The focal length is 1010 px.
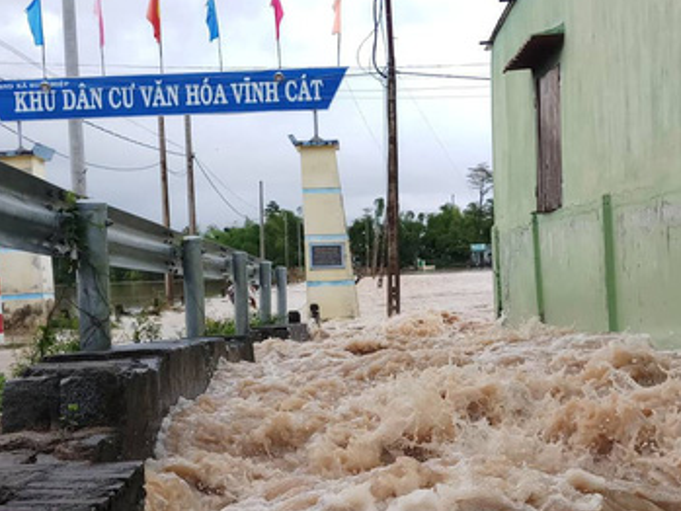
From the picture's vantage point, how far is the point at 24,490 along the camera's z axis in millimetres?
2791

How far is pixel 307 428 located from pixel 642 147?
4.39 metres

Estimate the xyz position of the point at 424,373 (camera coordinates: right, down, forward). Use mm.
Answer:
(563, 792, 6714)

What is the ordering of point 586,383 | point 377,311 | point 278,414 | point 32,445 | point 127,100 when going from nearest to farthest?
point 32,445 → point 278,414 → point 586,383 → point 127,100 → point 377,311

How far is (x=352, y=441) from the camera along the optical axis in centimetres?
456

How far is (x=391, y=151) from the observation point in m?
21.8

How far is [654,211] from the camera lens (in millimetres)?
7754

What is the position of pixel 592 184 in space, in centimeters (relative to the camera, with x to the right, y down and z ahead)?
(246, -69, 989)

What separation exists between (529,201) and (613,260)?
508 cm

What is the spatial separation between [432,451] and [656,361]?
8.25 ft

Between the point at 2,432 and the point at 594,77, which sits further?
the point at 594,77

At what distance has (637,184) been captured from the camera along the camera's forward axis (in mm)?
8263

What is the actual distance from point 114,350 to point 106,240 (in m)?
0.74

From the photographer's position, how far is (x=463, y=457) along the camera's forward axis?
13.4ft

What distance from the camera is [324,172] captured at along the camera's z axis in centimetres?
2267

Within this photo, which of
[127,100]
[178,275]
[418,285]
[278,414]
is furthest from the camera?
[418,285]

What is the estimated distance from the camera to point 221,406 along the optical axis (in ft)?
18.1

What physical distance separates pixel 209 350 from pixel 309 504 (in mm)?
3494

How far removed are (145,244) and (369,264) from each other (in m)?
61.5

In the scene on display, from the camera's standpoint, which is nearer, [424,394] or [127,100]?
[424,394]

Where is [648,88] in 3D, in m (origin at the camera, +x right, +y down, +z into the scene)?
(2.38, -1.27, 7.87)

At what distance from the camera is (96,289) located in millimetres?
5545

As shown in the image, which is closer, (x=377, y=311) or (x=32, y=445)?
(x=32, y=445)
